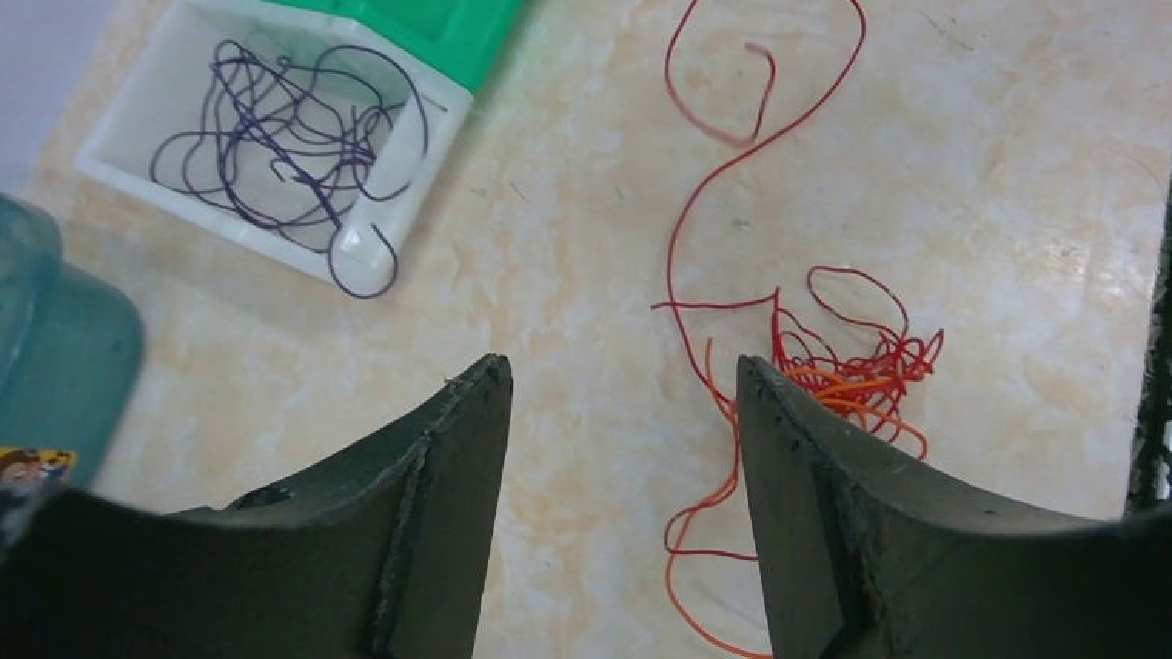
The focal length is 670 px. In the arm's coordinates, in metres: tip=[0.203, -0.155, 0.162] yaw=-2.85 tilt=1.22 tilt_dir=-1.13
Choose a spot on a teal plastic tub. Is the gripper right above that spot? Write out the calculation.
Teal plastic tub: at (51, 336)
Spot straight below the gripper: (752, 439)
Offset right in the picture ≈ -0.339 m
Offset up in the picture ≈ 0.053 m
Picture right, in the arm's axes = (cos(yaw), sin(yaw)) = (cos(-2.85), sin(-2.85)) = (-0.958, -0.287)
Picture up, in the arm's axes = (-sin(yaw), cos(yaw)) = (0.287, -0.958)
Move = offset right × picture right + offset up × picture up = -0.339 × (-0.958, -0.287) + 0.053 × (0.287, -0.958) = (0.340, 0.047) m
Target = tip + move = (0.203, -0.155) + (0.340, 0.047) = (0.543, -0.108) m
Distance to move = √(0.340² + 0.047²) = 0.343 m
Lined up (within 0.02 m)? 0.343 ≥ 0.02, so no
